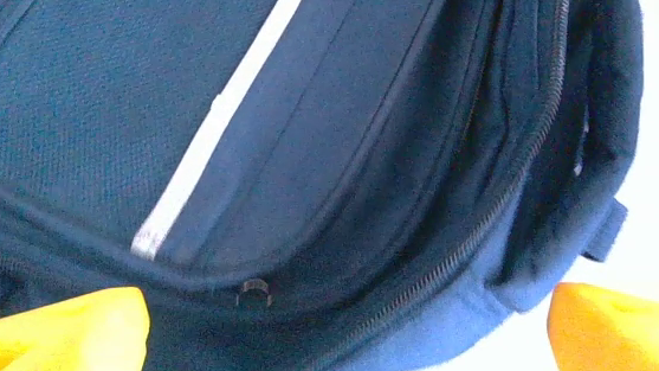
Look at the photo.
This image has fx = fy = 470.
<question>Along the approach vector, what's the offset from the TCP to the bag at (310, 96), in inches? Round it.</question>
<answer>4 in more.</answer>
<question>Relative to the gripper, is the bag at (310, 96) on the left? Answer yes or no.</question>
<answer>Yes</answer>
